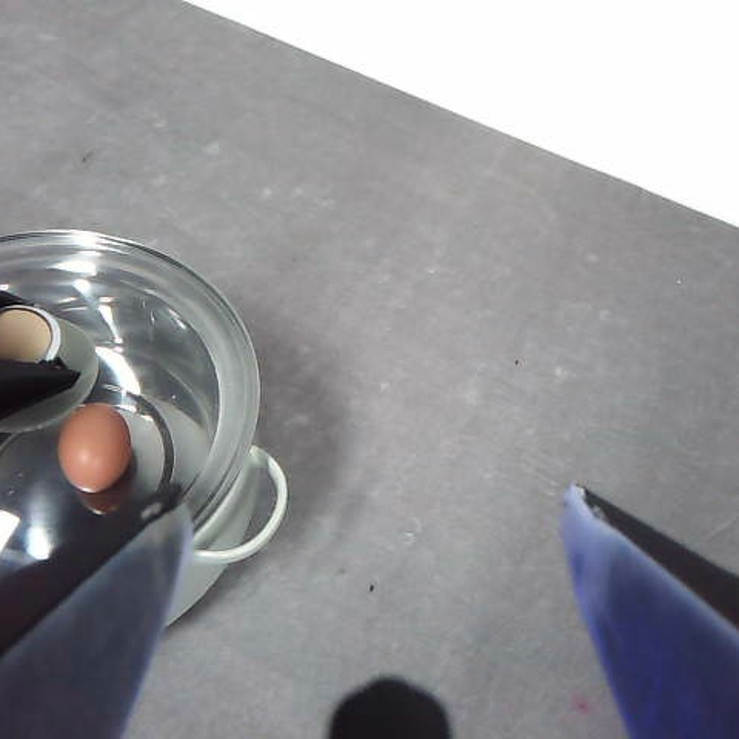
In the photo, is the brown egg right or left of the pot near 245,516? Left.
Given a maximum fingertip travel of 30 in, is the lid within reach of the gripper? Yes.
To get to the pot near 245,516, does the lid need to travel up or down in the frame? Down.
